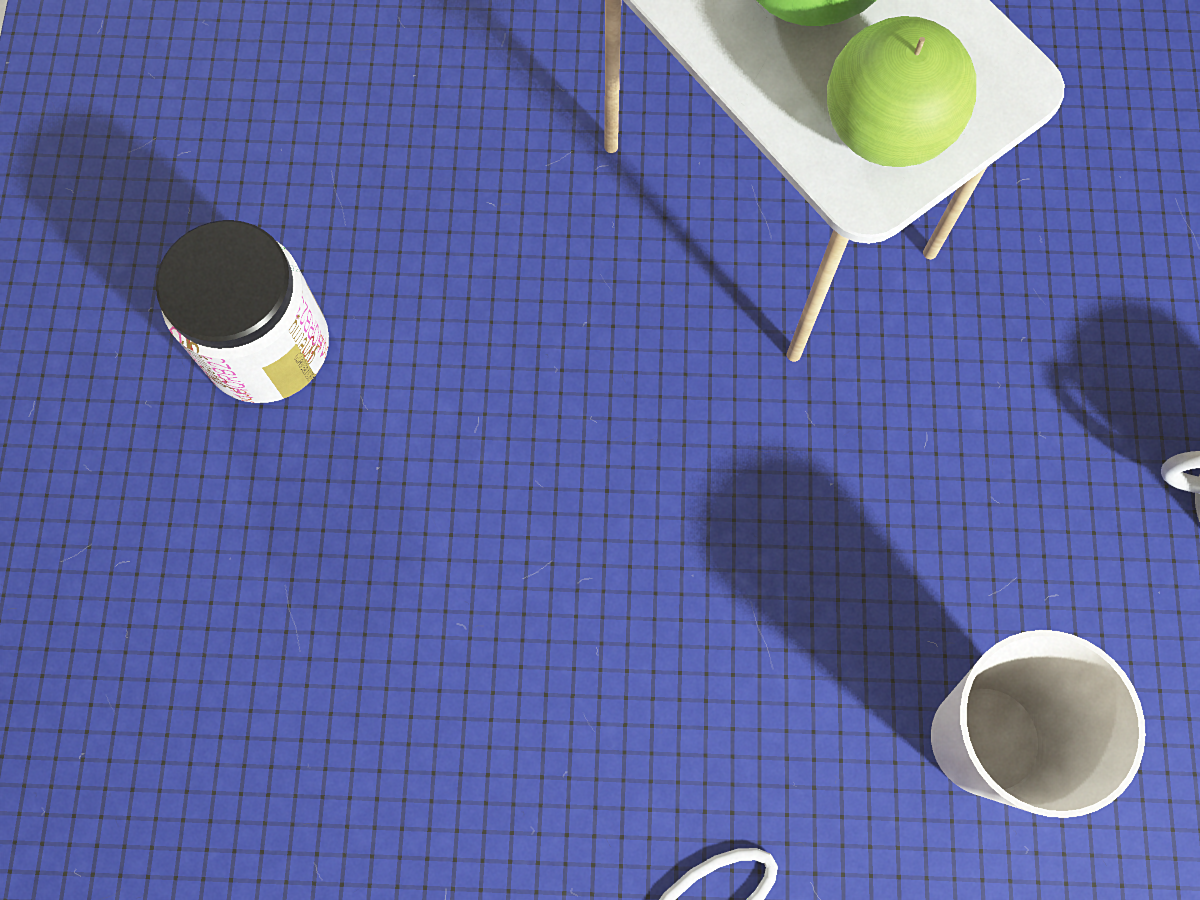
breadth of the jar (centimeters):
7.9
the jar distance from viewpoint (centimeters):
71.2
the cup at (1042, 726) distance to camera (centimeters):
73.2
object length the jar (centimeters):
11.7
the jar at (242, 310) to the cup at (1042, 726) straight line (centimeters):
51.4
